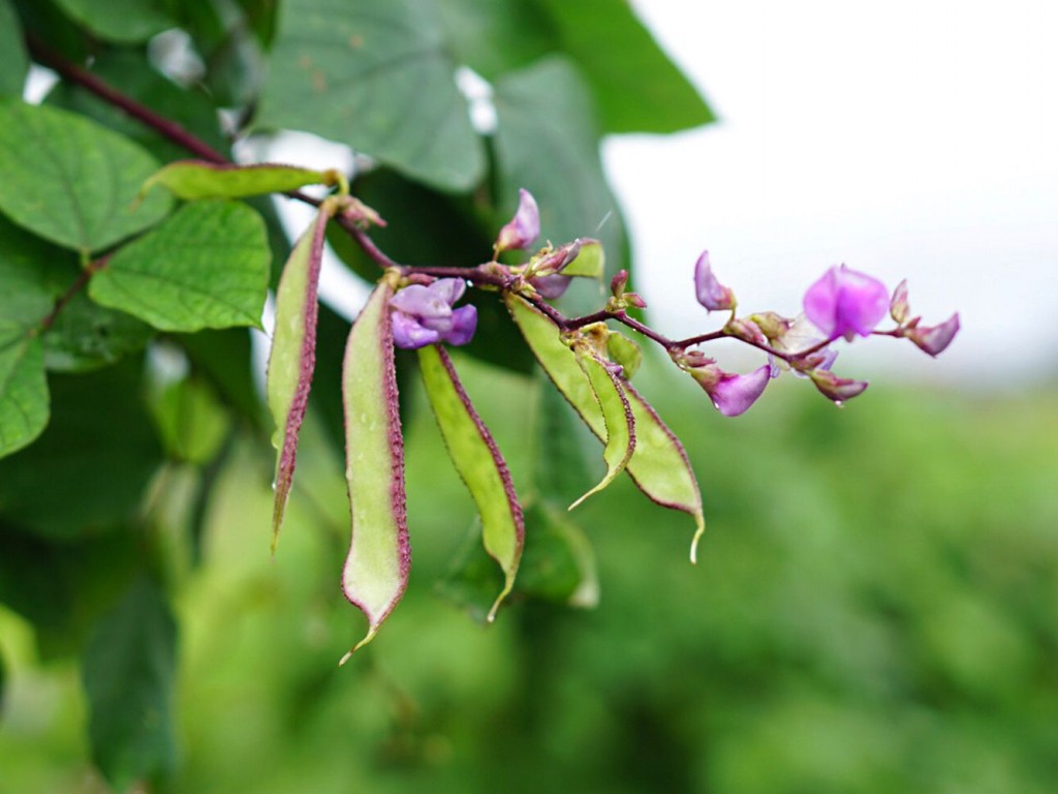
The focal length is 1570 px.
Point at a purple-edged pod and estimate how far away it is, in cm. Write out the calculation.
Pixel: (375, 468)
Edges: (375, 633), (384, 277)
Span in pixels = √((384 − 375)² + (633 − 277)²) = 356 px
Actual span ≈ 7.1 cm
Distance from the camera = focal length × actual span ÷ span in pixels = 1570 × 7.1 ÷ 356 = 31.3 cm
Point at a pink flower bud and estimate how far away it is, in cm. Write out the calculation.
Pixel: (845, 303)
Edges: (804, 305), (888, 302)
Span in pixels = √((888 − 804)² + (305 − 302)²) = 84 px
Actual span ≈ 1.6 cm
Distance from the camera = focal length × actual span ÷ span in pixels = 1570 × 1.6 ÷ 84 = 29.9 cm
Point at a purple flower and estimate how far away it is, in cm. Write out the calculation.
Pixel: (432, 314)
Edges: (391, 318), (476, 310)
Span in pixels = √((476 − 391)² + (318 − 310)²) = 85 px
Actual span ≈ 1.8 cm
Distance from the camera = focal length × actual span ÷ span in pixels = 1570 × 1.8 ÷ 85 = 33.2 cm
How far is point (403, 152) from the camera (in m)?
0.43
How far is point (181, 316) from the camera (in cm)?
36.0
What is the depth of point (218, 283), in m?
0.36
